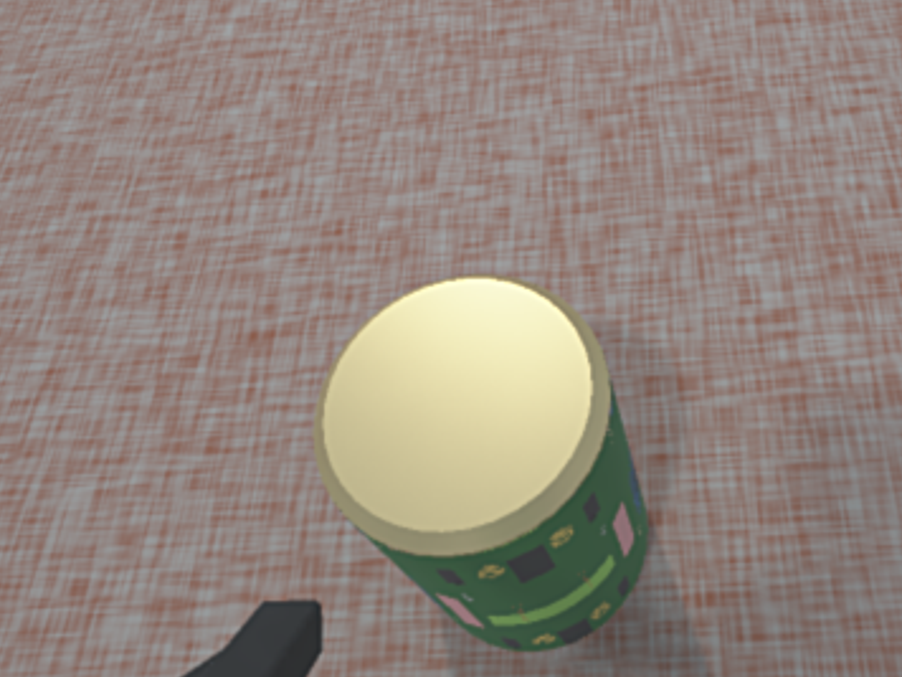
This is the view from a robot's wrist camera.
- Where's the can relative to the claw, left or right?
- Left
- Where's the surface at (715, 462) relative to the claw, left or right?
- Right
- Does the TCP fall short of the can after 2.4 inches along its heading?
- Yes
- From the hand camera, give the can's vertical offset from the gripper centerline. Use inches.
- Up by 0.1 inches
- Quick check: fingertips to the surface at (715, 462), along the approach axis, how far in inches?
- 7.3 inches
